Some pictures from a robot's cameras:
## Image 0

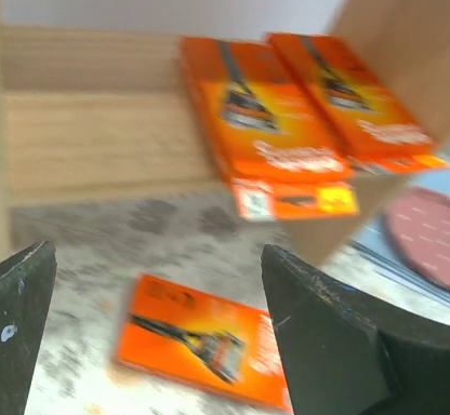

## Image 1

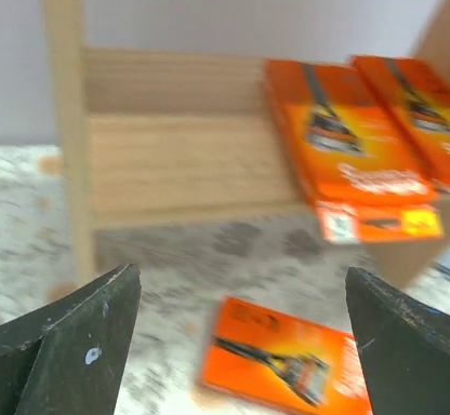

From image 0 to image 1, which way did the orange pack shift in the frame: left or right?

right

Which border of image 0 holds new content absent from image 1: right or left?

right

